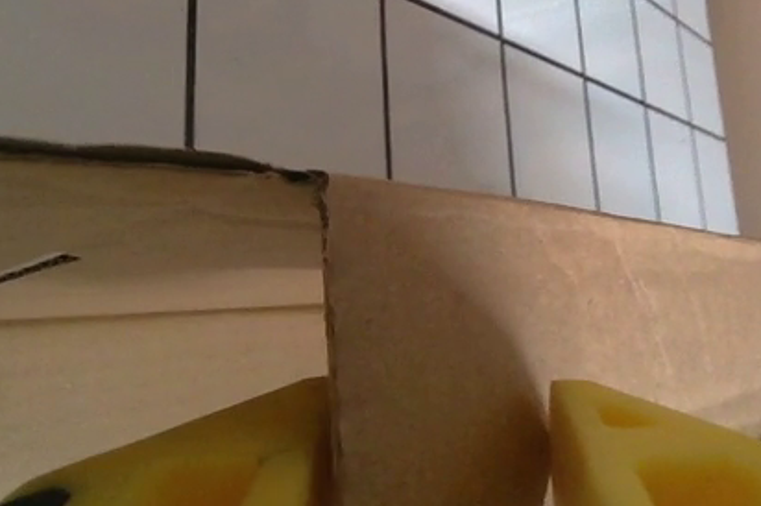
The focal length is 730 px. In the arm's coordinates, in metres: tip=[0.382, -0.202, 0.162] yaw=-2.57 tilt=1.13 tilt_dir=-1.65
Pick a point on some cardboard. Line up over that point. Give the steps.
Cardboard: at (60, 301)
Going straight down, the gripper lands at: (447, 414)
Offset right in the image ~ 0.016 m, after correcting for the viewing angle (in raw pixels, the point is left of the landing spot)
Offset up in the image ~ 0.029 m
Image right, in the arm's axes = (cos(yaw), sin(yaw)) = (cos(-2.57), sin(-2.57)) = (-0.841, -0.541)
Image up, in the arm's axes = (-sin(yaw), cos(yaw)) = (0.541, -0.841)
Move = offset right * image right + offset up * image up = 0.016 * (-0.841, -0.541) + 0.029 * (0.541, -0.841) = (0.002, -0.033) m
Goal = tip + move = (0.382, -0.202) + (0.002, -0.033) = (0.384, -0.235) m
Distance to move = sqrt(0.002**2 + (-0.033)**2) = 0.033 m
Already lined up (within 0.02 m)? 0.033 >= 0.02, so no
